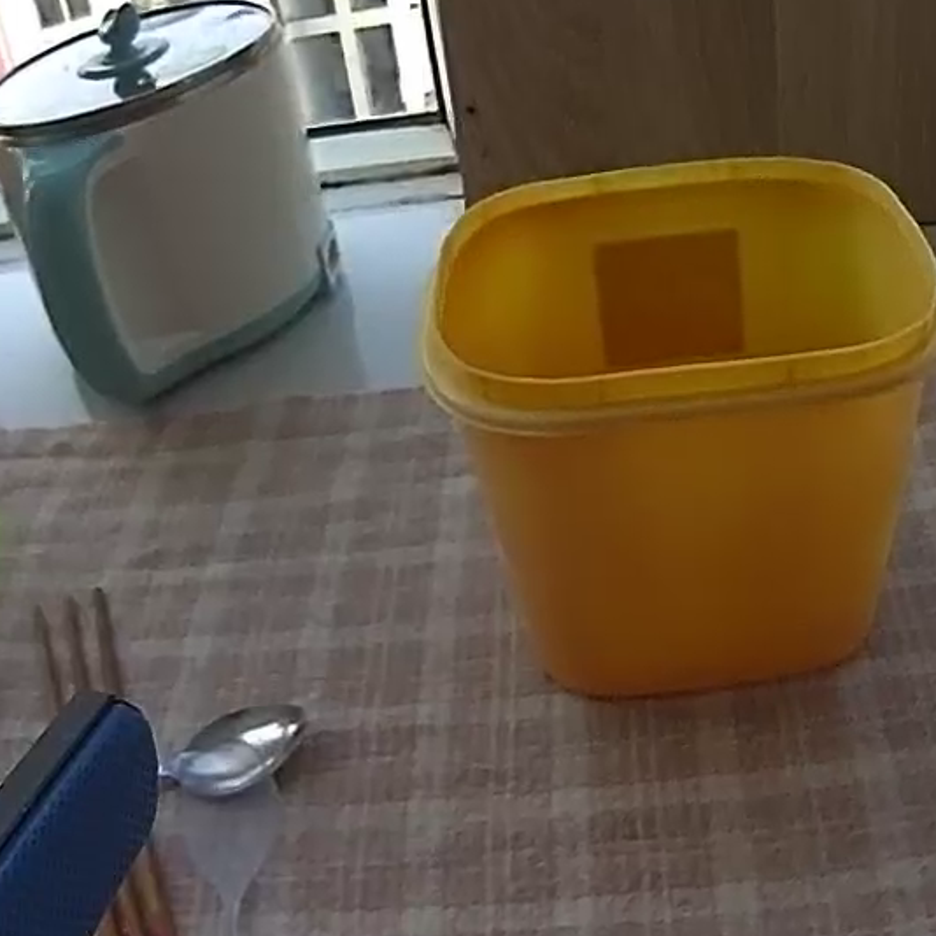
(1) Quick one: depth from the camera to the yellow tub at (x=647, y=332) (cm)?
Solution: 37.5 centimetres.
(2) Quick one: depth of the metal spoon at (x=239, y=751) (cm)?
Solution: 32.4 centimetres.
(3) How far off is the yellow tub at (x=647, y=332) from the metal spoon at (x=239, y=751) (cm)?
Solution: 19.9 centimetres.
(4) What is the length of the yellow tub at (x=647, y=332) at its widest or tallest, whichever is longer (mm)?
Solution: 169 millimetres.
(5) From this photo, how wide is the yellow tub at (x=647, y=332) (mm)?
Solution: 118 millimetres.
